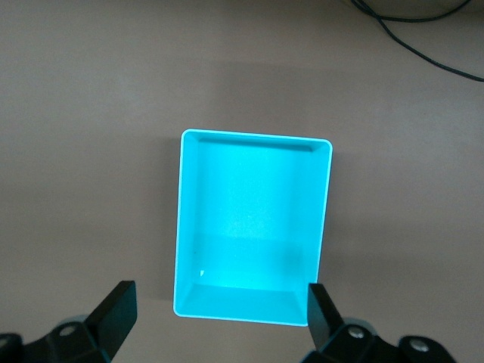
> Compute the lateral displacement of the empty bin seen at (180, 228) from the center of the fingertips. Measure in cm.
left by 9.4 cm
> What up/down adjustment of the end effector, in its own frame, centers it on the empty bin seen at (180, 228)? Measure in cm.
down by 5.6 cm
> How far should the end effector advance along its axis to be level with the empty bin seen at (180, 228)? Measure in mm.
333 mm
